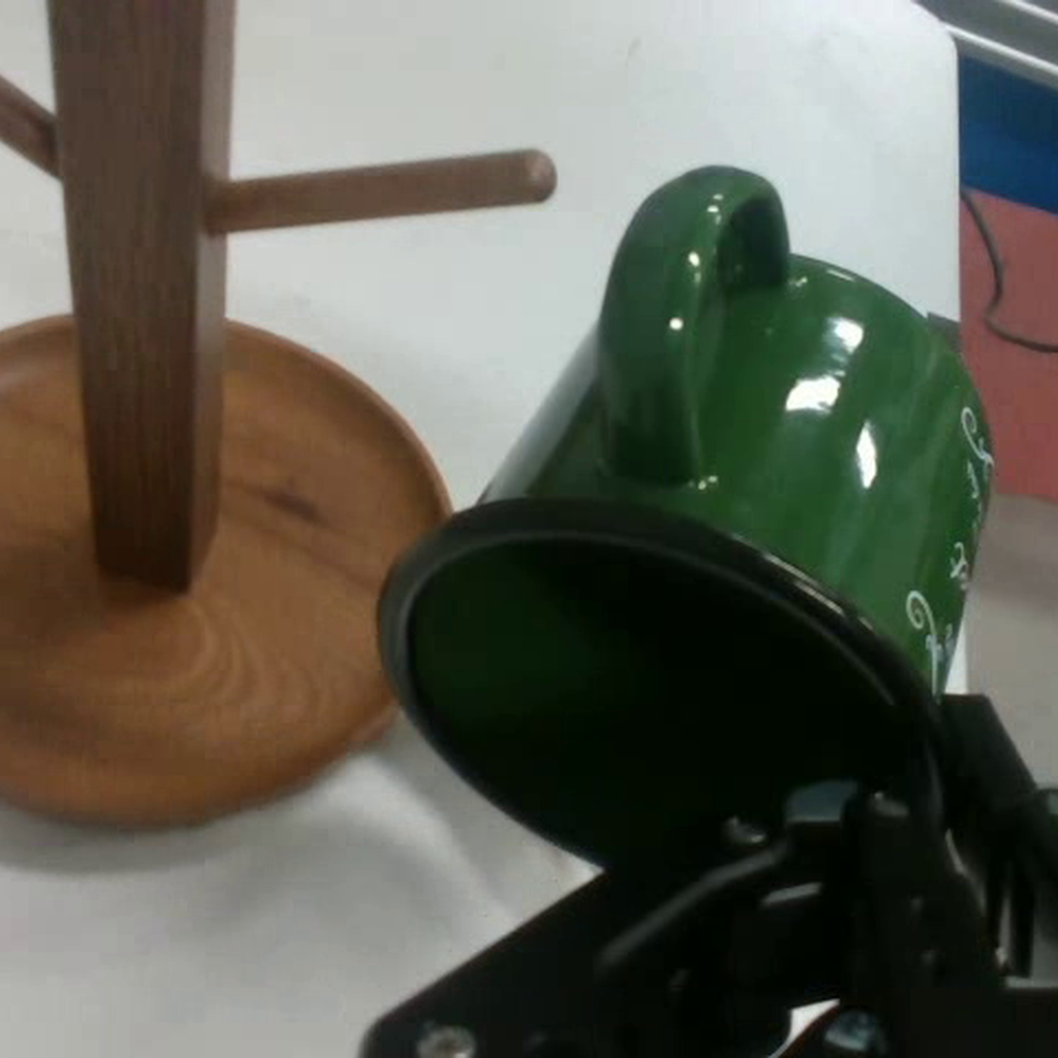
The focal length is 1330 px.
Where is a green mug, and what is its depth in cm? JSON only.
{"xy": [691, 611], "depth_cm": 21.2}
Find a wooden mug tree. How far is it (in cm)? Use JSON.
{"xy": [210, 497], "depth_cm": 33.0}
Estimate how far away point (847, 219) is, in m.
0.533
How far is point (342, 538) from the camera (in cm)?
36.9
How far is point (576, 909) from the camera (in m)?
0.124
